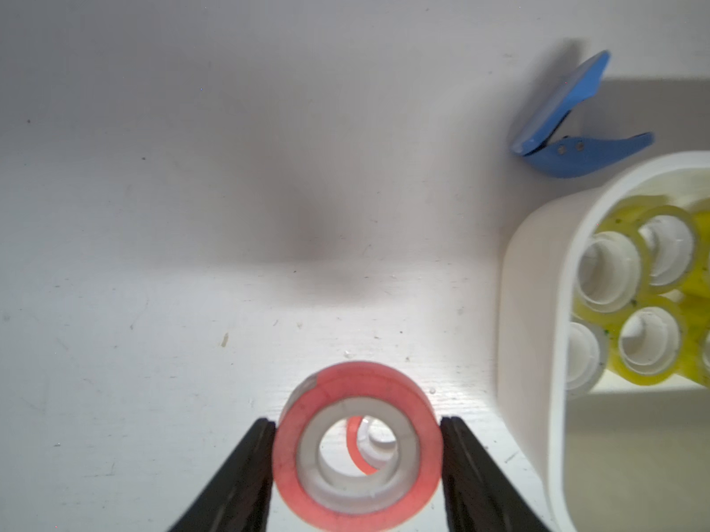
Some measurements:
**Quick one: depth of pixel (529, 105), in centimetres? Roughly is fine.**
16 centimeters.

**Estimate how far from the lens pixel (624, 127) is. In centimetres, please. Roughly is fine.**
17 centimeters.

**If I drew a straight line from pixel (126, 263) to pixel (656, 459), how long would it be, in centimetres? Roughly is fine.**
34 centimeters.

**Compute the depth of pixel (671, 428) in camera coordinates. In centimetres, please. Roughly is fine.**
19 centimeters.

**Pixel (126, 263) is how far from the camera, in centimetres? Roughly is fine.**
16 centimeters.

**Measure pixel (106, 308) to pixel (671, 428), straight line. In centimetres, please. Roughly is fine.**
35 centimeters.

